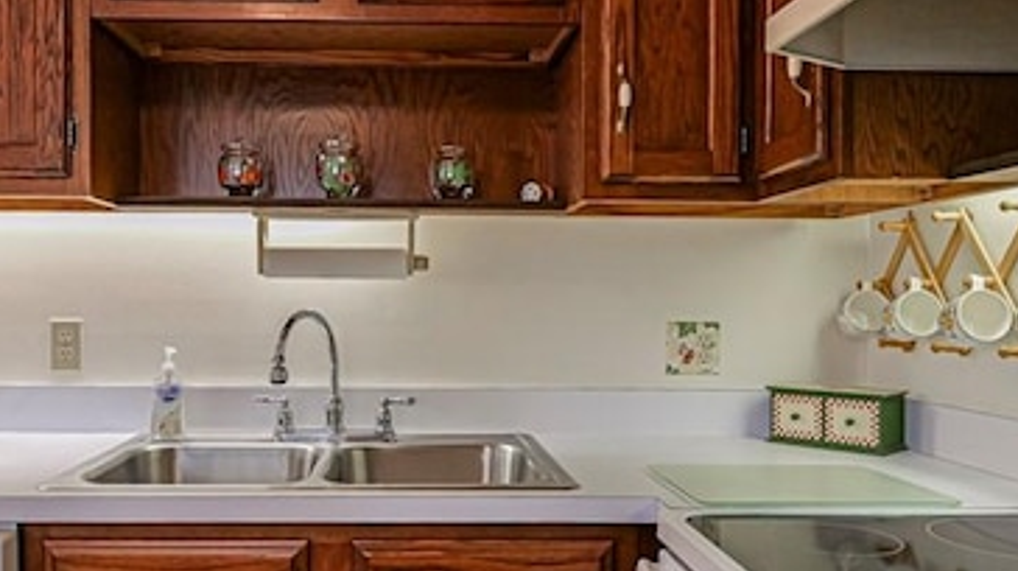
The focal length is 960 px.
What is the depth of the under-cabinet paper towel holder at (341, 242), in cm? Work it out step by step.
Opposite edges: (255, 254), (427, 255)
True size ≈ 35.5 cm
Size in the image = sqrt((427 - 255)^2 + (255 - 254)^2) = 172 px
Distance from the camera = focal length * true size / size in the image = 960 * 35.5 / 172 = 198.1 cm
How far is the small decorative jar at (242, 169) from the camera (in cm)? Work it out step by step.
Opposite edges: (242, 141), (242, 197)
True size ≈ 11.6 cm
Size in the image = 197 - 141 = 56 px
Distance from the camera = focal length * true size / size in the image = 960 * 11.6 / 56 = 198.9 cm
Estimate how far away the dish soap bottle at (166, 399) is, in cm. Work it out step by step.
Opposite edges: (167, 346), (166, 441)
True size ≈ 19.2 cm
Size in the image = sqrt((167 - 166)^2 + (441 - 346)^2) = 95 px
Distance from the camera = focal length * true size / size in the image = 960 * 19.2 / 95 = 194.0 cm
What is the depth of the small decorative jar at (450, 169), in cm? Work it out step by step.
Opposite edges: (453, 144), (453, 200)
True size ≈ 11.8 cm
Size in the image = 200 - 144 = 56 px
Distance from the camera = focal length * true size / size in the image = 960 * 11.8 / 56 = 202.3 cm
